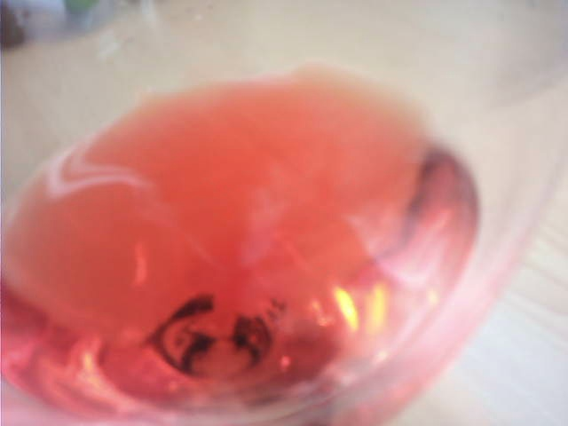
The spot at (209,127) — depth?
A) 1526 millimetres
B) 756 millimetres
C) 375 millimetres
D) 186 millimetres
C
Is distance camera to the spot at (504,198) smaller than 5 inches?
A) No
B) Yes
A
